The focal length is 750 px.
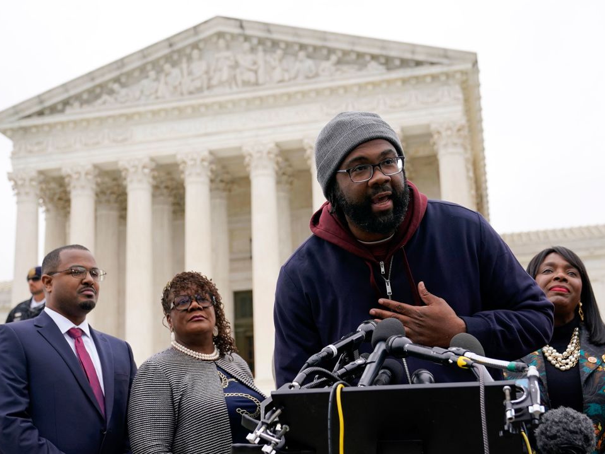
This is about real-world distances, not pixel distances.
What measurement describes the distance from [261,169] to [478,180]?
15286 mm

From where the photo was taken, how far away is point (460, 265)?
3.47 meters

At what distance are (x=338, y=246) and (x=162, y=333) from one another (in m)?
33.6

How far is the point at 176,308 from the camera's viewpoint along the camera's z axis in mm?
6522

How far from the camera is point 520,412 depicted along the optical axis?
2294mm

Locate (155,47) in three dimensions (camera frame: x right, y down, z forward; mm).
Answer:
(-6886, -8436, 35540)

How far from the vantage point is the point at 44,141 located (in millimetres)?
36196

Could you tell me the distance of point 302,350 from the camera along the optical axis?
11.9ft

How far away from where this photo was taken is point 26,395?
18.8 ft

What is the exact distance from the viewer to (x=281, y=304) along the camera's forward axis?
3.69 metres

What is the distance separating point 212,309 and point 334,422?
4.20 meters

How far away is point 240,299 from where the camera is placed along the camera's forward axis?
37.9 meters

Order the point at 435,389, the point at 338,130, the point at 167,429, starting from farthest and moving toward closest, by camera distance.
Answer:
the point at 167,429 → the point at 338,130 → the point at 435,389

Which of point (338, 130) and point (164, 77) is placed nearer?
point (338, 130)

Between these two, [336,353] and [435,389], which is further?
[336,353]

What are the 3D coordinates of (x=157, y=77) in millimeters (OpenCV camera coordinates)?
(-6857, -7075, 35852)

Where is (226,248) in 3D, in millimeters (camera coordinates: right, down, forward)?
(-3696, 1029, 36712)

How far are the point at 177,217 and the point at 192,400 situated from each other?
112 feet

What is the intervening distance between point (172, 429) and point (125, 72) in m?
32.1

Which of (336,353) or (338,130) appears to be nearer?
(336,353)

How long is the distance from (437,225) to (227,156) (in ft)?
104

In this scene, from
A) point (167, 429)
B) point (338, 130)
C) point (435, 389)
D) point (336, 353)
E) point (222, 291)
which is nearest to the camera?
point (435, 389)

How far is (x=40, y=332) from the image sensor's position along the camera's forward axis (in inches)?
240
